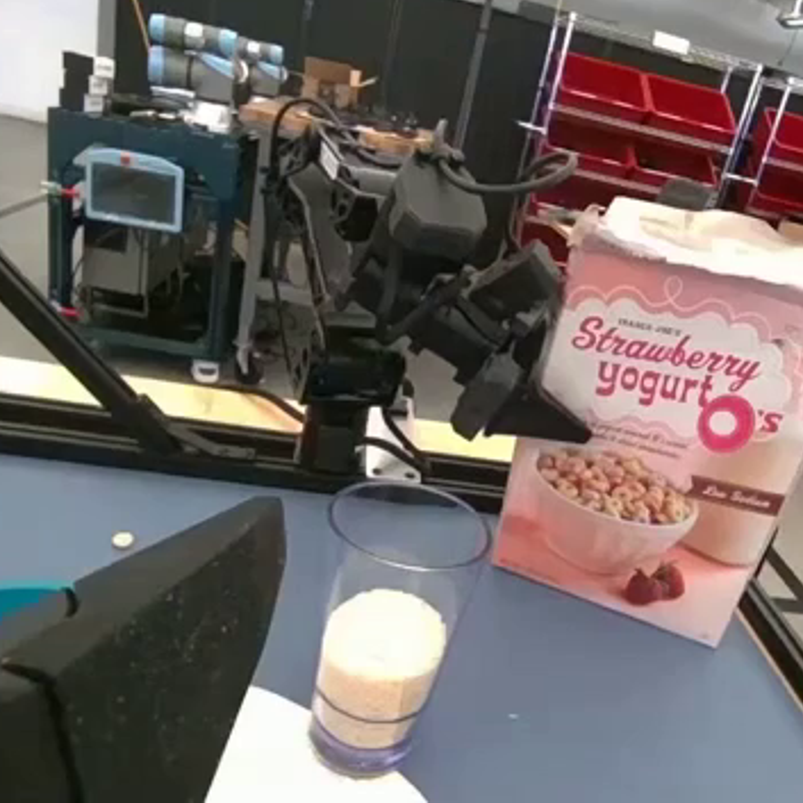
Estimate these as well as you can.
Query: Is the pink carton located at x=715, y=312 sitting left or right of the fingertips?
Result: right
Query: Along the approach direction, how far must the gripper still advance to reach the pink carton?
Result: 37.8 cm
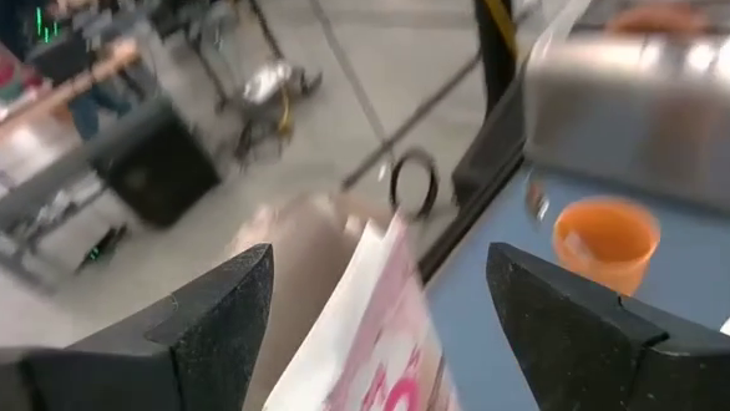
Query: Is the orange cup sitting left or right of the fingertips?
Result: right
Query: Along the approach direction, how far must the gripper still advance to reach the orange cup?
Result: 25.4 cm
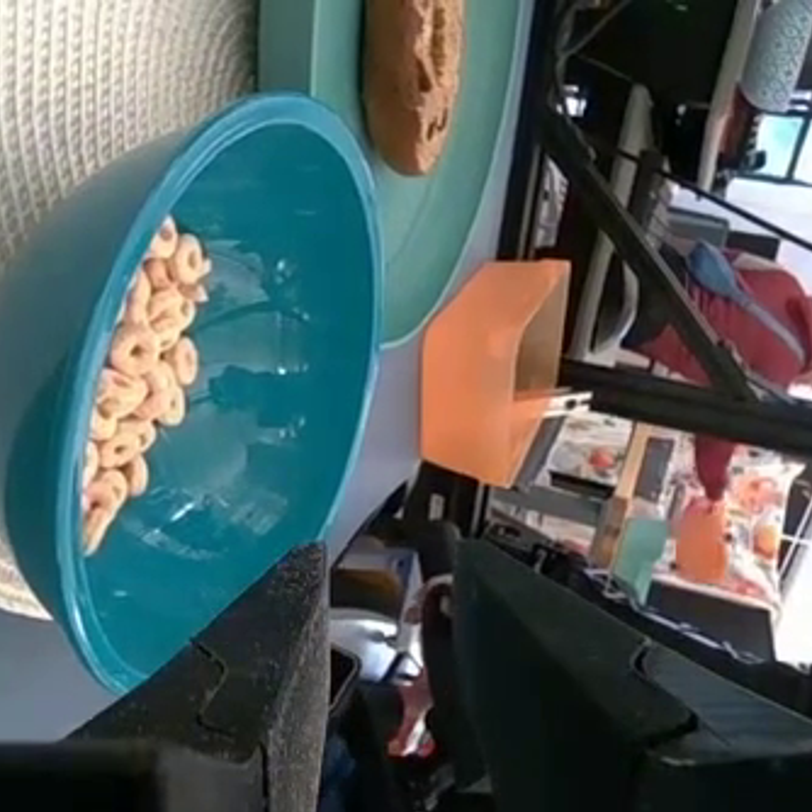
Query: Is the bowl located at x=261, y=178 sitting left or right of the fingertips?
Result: left
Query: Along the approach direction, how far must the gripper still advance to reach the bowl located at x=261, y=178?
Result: 13.1 cm
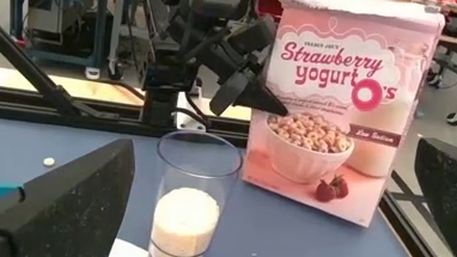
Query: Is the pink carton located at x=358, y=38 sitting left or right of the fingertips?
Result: right
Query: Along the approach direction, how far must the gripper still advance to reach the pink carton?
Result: 37.8 cm
